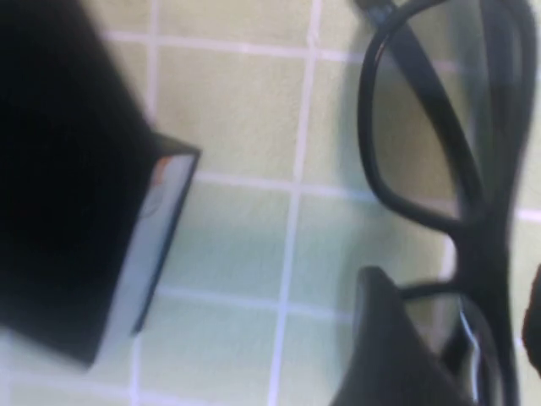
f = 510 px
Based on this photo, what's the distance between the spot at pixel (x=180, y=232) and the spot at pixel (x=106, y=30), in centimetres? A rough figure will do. 7
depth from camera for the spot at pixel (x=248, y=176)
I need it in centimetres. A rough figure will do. 16
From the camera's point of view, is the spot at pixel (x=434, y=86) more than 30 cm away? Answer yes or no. no
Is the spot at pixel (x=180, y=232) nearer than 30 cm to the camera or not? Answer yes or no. yes
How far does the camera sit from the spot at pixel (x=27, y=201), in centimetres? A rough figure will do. 13
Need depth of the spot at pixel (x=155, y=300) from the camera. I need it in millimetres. 175
